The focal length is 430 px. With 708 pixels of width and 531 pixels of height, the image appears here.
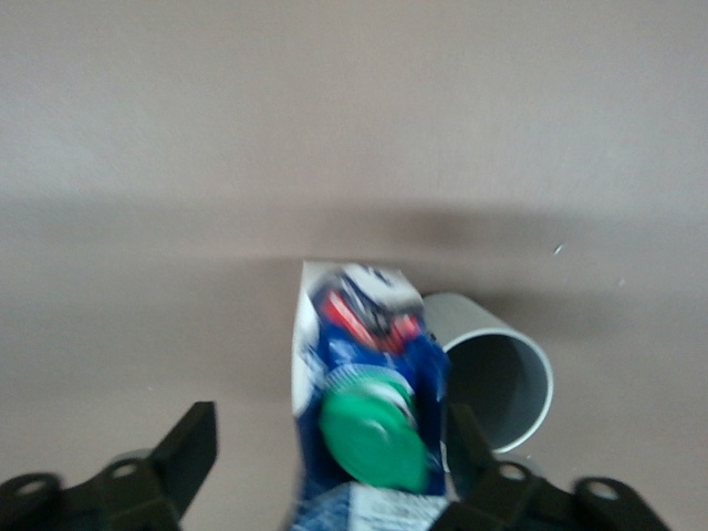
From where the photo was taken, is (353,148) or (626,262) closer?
(353,148)

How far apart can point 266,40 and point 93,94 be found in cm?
12.0

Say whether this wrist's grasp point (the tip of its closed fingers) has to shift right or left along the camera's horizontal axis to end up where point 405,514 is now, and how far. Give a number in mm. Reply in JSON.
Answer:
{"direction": "right", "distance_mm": 26}

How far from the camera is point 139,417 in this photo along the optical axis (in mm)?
328

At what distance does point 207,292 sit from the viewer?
0.314 metres

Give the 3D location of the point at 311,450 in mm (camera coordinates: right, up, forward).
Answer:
(-15, -60, 142)

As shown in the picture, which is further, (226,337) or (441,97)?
(226,337)

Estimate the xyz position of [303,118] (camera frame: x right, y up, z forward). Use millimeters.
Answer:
(-37, 105, 296)

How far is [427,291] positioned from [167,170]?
20.6 centimetres

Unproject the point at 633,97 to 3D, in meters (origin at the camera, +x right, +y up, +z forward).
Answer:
(0.201, 0.126, 0.310)

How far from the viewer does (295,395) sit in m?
0.149

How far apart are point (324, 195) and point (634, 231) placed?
24.0 cm

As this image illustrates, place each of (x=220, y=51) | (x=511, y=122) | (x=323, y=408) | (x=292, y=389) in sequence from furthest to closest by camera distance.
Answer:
(x=292, y=389) > (x=511, y=122) > (x=220, y=51) > (x=323, y=408)

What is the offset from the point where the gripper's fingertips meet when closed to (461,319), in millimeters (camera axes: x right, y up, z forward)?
(70, 34, 82)

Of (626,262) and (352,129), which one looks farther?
(626,262)

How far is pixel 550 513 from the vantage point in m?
0.100

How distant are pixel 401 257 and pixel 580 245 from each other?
0.140 metres

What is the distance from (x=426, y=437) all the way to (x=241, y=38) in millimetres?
272

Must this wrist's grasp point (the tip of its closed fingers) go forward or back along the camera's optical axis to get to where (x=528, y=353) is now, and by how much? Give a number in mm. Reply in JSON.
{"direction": "forward", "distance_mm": 84}

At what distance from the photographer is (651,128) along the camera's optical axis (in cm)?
31.5

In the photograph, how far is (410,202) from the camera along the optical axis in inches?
12.32

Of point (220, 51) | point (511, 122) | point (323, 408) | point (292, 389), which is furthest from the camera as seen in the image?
point (292, 389)

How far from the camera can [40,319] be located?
0.308 metres

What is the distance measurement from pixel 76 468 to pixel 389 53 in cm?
39.0

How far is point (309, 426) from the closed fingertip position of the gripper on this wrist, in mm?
26

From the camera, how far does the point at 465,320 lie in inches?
9.65

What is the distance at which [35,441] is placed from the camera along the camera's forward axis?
1.069 feet
